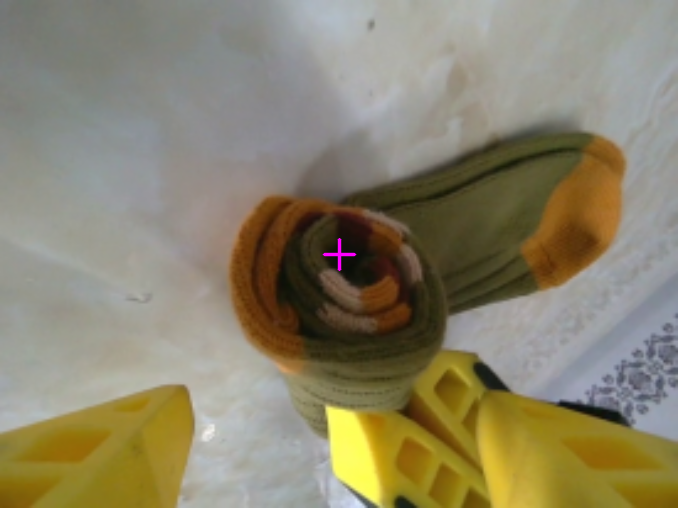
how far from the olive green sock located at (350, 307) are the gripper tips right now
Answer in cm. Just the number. 2.4
